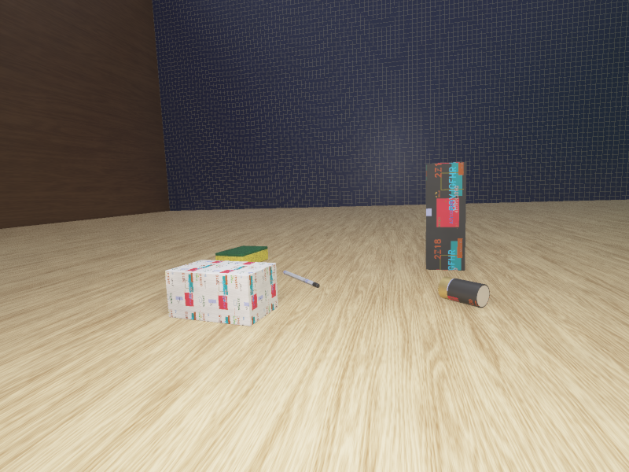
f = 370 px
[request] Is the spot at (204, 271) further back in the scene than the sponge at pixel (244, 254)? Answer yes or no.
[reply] No
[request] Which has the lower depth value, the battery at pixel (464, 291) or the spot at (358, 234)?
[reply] The battery at pixel (464, 291)
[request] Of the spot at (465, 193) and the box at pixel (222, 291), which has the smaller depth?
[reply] The box at pixel (222, 291)
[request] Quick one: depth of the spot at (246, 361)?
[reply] 36.8 cm
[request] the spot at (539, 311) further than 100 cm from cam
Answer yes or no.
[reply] No
